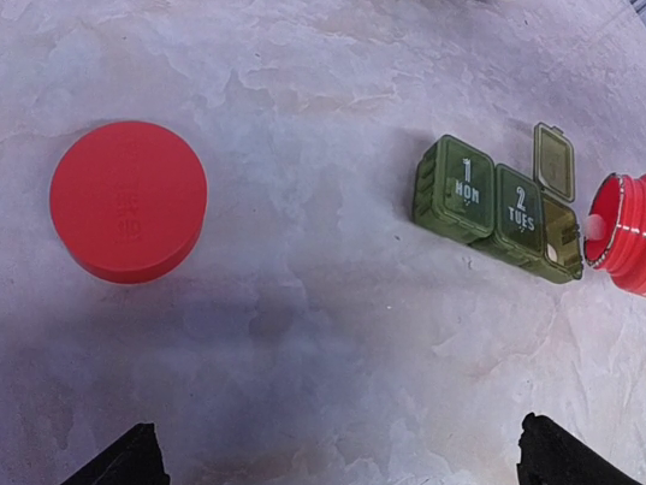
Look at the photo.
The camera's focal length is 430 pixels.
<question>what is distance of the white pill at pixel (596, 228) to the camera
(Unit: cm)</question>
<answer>14.5 cm</answer>
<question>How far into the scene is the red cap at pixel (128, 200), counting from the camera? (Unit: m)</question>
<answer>0.119 m</answer>
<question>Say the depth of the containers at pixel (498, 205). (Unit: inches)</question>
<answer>6.5 in</answer>
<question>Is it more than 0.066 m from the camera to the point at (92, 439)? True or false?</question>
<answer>True</answer>
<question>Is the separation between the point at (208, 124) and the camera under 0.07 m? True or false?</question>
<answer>False</answer>
